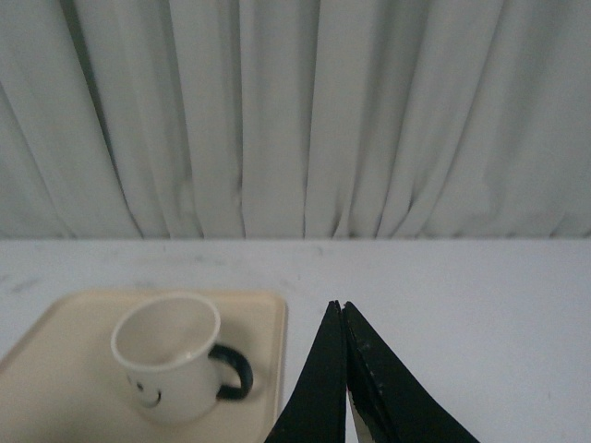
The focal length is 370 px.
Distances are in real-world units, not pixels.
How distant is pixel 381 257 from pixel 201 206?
0.987ft

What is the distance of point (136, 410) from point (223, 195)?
0.320 metres

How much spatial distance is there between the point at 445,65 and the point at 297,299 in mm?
353

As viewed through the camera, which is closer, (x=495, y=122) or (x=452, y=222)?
(x=495, y=122)

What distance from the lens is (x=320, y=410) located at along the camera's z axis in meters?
0.066

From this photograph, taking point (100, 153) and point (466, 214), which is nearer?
point (100, 153)

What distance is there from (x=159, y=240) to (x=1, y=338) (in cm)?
25.8

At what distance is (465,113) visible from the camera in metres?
0.482

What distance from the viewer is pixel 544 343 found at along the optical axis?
17.04 inches

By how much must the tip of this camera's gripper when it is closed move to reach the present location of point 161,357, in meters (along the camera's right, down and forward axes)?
(-0.153, 0.119, 0.294)

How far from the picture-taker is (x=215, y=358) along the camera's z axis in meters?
0.320

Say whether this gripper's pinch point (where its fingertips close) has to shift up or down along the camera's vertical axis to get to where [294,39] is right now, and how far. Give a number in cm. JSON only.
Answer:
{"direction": "up", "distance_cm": 25.0}

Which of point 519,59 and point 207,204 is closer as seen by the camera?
point 519,59

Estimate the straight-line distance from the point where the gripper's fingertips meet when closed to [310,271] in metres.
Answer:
0.464

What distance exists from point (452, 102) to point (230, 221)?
1.233 feet

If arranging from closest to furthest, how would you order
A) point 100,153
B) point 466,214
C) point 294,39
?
1. point 294,39
2. point 100,153
3. point 466,214

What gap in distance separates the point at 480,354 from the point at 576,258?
0.973ft

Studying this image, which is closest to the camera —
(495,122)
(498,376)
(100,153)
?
(498,376)

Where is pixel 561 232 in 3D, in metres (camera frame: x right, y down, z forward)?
(0.453, 0.010, 0.620)

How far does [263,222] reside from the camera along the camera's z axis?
617 millimetres

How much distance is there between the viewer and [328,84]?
0.461 metres

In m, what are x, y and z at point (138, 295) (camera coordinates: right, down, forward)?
(-0.219, 0.097, 0.510)

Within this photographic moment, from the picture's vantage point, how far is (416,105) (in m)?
0.478

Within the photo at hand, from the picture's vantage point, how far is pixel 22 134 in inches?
20.54

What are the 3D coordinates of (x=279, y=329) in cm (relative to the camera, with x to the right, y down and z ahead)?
(-2.0, 12.7, 45.0)

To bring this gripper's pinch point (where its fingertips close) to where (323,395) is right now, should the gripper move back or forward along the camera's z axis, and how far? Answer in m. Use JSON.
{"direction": "back", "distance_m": 0.032}

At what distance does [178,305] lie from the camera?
1.238ft
